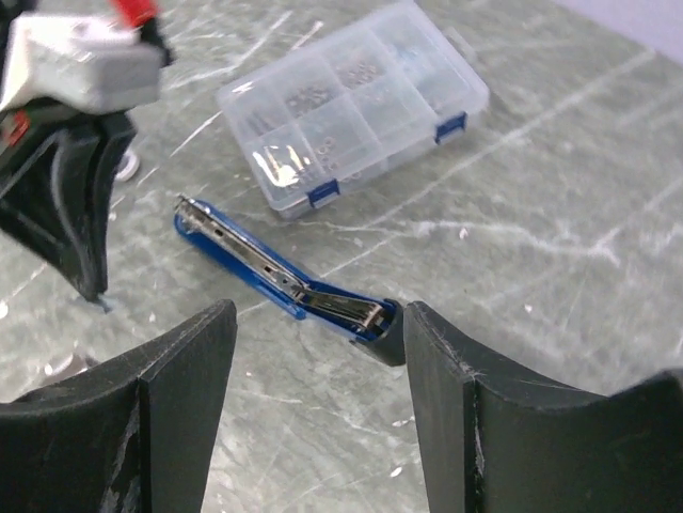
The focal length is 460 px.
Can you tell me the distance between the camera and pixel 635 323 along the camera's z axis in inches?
13.32

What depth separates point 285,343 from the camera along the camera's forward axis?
36.3 cm

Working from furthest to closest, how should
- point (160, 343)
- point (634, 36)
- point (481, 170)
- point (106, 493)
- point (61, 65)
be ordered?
point (634, 36), point (481, 170), point (61, 65), point (160, 343), point (106, 493)

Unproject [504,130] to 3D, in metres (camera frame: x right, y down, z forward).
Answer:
(0.144, -0.111, 0.410)

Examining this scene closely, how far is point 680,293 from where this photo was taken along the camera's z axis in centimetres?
34.2

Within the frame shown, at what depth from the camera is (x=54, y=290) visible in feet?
1.328

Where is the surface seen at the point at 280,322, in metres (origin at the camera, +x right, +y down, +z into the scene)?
(-0.049, 0.052, 0.370)

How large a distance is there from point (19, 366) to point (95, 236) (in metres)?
0.183

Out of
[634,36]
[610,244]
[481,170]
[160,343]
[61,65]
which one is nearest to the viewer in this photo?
[160,343]

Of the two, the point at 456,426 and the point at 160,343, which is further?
the point at 160,343

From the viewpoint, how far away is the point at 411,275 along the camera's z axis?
0.372 m

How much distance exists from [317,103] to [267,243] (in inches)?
4.95

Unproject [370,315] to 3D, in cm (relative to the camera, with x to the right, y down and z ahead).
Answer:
(1.5, 3.0, 23.5)

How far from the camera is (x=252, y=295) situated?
0.381 metres

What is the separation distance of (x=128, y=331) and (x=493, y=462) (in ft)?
1.233

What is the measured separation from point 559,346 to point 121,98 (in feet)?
1.054

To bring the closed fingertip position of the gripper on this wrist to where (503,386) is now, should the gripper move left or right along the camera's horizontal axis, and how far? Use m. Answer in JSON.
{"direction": "right", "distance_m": 0.034}

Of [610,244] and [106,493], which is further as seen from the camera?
[610,244]

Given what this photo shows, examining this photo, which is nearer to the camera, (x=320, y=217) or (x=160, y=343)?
(x=160, y=343)

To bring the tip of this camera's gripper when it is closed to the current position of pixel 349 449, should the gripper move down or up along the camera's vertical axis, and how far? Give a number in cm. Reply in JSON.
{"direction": "down", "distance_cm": 11.9}

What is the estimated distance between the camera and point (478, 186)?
15.46 inches

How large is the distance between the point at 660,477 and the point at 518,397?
1.32 inches

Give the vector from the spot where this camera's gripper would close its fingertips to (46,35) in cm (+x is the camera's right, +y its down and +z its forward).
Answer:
(-11.6, -11.0, 4.0)

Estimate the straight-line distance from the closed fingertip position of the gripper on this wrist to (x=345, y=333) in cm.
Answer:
11.0

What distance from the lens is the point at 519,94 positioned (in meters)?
0.421

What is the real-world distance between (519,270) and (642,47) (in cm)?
25.4

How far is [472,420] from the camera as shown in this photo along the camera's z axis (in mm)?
74
